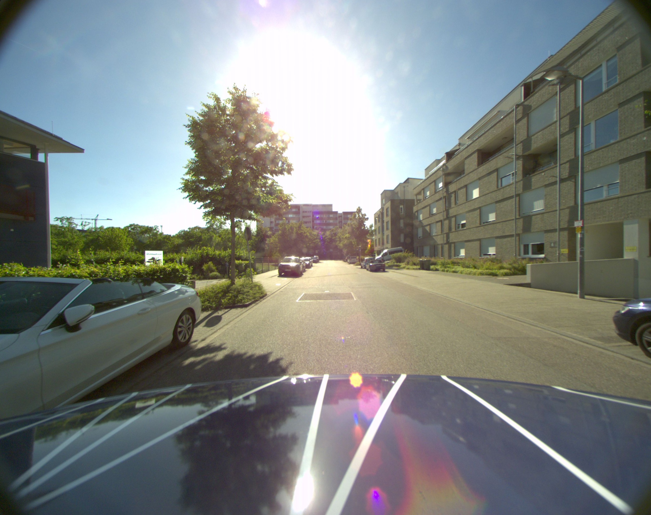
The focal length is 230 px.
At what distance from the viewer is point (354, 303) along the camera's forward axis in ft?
27.7

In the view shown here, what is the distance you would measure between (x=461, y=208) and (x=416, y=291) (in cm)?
1878

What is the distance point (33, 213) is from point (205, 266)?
851 cm

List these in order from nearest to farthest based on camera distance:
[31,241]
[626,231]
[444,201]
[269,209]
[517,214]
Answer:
[269,209] → [31,241] → [626,231] → [517,214] → [444,201]

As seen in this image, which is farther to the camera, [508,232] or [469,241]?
[469,241]

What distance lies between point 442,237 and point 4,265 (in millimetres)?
34947

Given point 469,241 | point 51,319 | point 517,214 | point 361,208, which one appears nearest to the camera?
point 51,319

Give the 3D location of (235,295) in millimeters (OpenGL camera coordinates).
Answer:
(-3154, -1213, -7902)

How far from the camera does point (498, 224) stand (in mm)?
19796

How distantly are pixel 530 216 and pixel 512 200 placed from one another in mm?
2078

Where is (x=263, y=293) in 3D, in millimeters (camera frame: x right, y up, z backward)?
(-2590, -1372, -9419)

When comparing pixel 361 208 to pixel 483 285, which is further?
pixel 361 208

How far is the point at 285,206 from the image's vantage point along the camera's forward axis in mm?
8924

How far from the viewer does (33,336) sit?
203cm

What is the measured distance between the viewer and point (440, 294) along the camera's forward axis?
10.4 meters

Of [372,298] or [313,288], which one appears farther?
[313,288]

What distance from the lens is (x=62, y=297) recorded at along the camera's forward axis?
241cm

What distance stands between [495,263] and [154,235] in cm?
8443

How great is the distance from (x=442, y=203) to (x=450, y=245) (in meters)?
5.77

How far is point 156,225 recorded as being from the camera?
7158 centimetres

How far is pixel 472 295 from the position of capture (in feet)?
31.5

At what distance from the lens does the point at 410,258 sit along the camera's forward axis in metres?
29.0

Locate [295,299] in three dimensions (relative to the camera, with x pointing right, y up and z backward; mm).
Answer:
(-1297, -1605, -9426)
